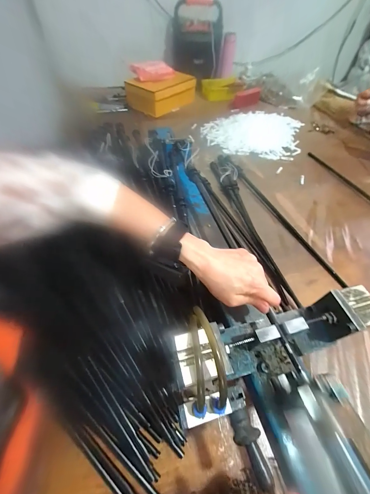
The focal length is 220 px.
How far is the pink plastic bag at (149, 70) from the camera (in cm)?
97.3
